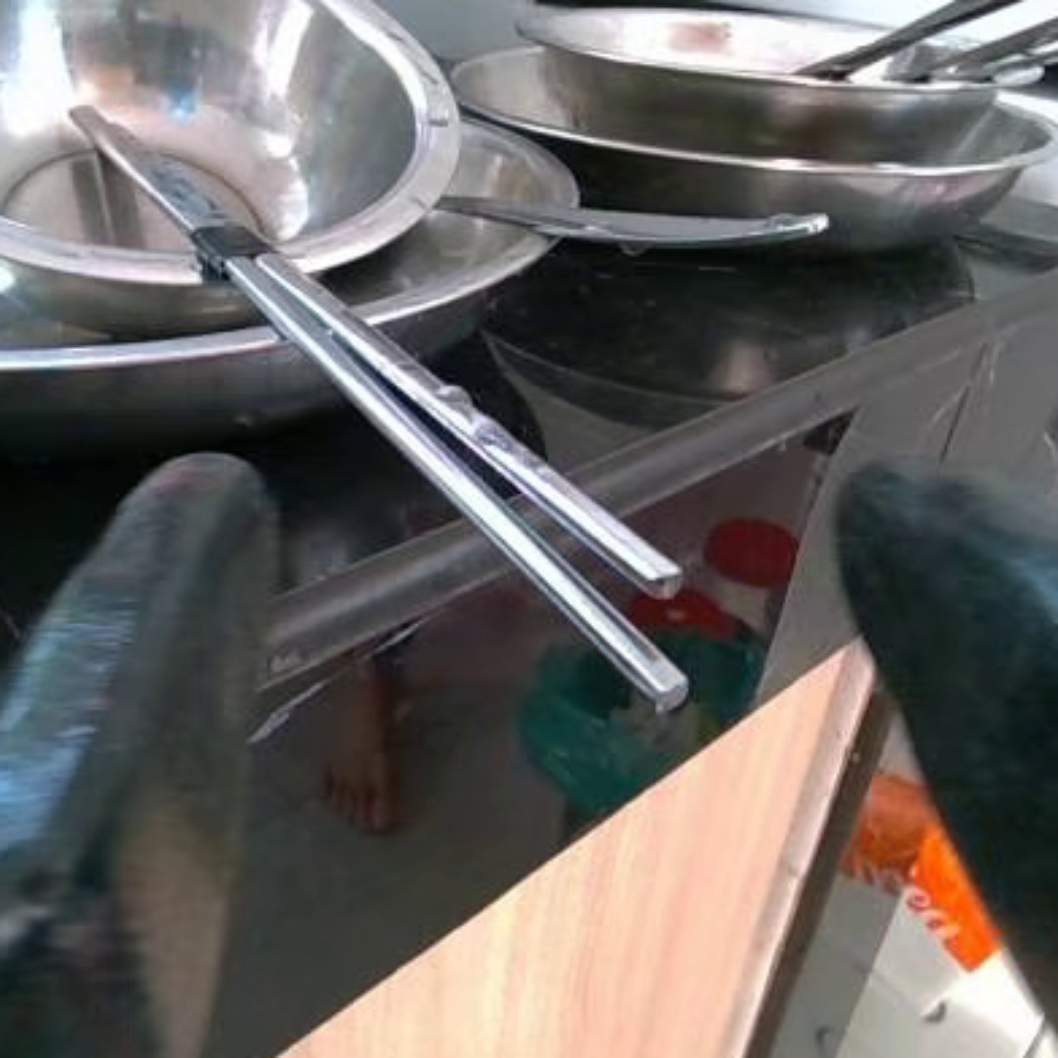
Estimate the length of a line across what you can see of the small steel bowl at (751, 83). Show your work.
True size ≈ 12.2 cm
Endpoints: (546, 71), (996, 99)
Size in the image = sqrt((996 - 546)^2 + (99 - 71)^2) = 451 px
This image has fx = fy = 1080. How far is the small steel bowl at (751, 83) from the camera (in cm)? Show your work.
Depth = focal length * true size / size in the image = 1080 * 12.2 / 451 = 29.2 cm
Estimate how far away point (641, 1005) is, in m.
0.374
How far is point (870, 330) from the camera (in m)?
0.260
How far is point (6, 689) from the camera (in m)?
0.065
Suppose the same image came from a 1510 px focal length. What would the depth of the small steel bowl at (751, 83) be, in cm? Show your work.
Depth = focal length * true size / size in the image = 1510 * 12.2 / 451 = 40.8 cm
